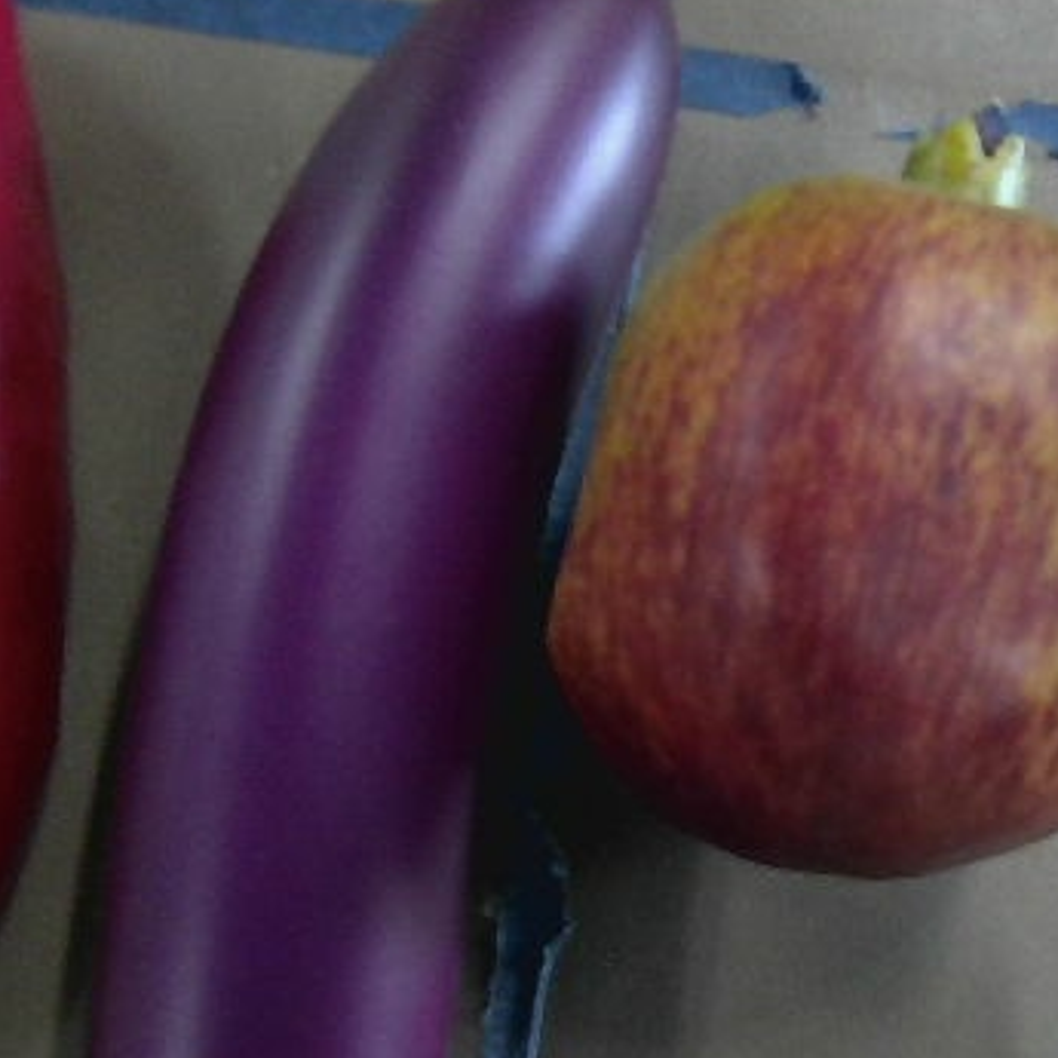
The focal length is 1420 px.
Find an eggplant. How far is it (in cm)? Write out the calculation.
Position in the image: (433, 289)
Edge pixels: (135, 651), (486, 724)
Apparent span = √((486 - 135)² + (724 - 651)²) = 359 px
Actual span ≈ 4.1 cm
Distance from the camera = focal length × actual span / apparent span = 1420 × 4.1 / 359 = 16.2 cm
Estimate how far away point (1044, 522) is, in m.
0.13
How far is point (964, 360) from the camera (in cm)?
13.2
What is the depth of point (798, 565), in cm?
13.1
